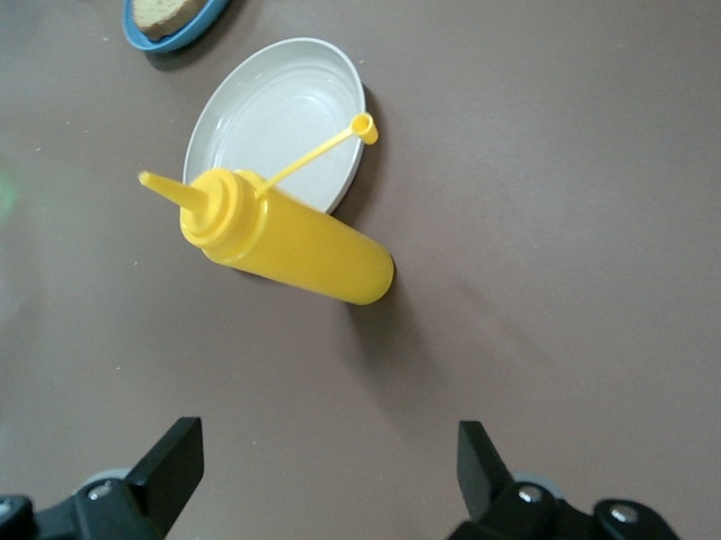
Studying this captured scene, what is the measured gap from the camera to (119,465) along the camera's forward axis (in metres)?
0.415

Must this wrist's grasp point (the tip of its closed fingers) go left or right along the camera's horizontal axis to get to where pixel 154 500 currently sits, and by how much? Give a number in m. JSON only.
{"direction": "left", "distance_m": 0.045}

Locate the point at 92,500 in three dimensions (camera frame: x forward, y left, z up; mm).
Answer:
(101, 63, -54)

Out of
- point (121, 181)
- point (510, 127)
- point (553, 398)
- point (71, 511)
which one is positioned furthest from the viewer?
point (121, 181)

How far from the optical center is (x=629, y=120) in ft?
0.846

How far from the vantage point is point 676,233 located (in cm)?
23.5

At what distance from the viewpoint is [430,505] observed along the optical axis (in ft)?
0.877

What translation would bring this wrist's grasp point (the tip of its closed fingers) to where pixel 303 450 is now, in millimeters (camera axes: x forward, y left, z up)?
(156, 33, -72)

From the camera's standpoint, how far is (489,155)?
0.297 m

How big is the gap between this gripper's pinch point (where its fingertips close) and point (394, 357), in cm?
14.0

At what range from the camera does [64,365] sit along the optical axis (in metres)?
0.495

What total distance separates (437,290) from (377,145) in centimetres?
12.8

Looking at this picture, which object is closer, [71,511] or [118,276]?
[71,511]

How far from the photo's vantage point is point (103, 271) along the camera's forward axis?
1.629 feet

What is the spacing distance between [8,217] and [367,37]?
61.2 centimetres

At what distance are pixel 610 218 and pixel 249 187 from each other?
0.204m

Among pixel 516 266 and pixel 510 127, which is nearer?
pixel 516 266

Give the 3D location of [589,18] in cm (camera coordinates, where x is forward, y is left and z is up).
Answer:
(28.2, -14.8, 16.6)

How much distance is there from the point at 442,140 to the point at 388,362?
6.49 inches

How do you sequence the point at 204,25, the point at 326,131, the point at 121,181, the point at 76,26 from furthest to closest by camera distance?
the point at 76,26 → the point at 121,181 → the point at 204,25 → the point at 326,131

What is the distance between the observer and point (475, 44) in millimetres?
320

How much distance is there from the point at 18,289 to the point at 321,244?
22.40 inches

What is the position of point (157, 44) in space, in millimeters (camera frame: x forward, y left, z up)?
(528, 252, 278)

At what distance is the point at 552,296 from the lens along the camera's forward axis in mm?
259

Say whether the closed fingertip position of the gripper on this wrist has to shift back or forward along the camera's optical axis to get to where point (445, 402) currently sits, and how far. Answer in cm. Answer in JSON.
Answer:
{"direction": "forward", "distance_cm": 11.3}

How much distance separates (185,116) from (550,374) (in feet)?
1.463

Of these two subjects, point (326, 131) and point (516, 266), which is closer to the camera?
point (516, 266)
